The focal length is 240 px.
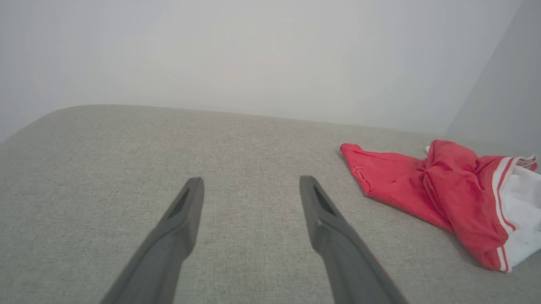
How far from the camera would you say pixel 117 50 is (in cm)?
54.4

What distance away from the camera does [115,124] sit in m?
0.366

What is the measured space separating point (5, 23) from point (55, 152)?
46.1 cm

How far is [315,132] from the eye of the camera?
43.6cm

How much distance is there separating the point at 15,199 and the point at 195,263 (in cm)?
20.1

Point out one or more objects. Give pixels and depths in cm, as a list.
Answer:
- garment [439, 195]: 28.0 cm

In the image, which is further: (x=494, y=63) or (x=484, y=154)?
(x=494, y=63)

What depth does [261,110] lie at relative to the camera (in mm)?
667

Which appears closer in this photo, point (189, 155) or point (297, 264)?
point (297, 264)

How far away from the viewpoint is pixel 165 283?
6.5cm

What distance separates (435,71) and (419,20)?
5.99 inches

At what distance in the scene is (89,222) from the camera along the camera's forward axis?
0.681 ft

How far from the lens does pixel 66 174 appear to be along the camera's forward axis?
0.842ft

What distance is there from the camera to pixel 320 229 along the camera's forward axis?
3.11 inches

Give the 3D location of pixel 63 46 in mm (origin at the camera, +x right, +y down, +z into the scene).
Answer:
(-476, -246, 521)

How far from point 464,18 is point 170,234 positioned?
0.822m

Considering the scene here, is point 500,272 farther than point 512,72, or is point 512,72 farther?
point 512,72

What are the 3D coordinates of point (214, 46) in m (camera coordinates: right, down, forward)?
(-0.130, -0.248, 0.566)
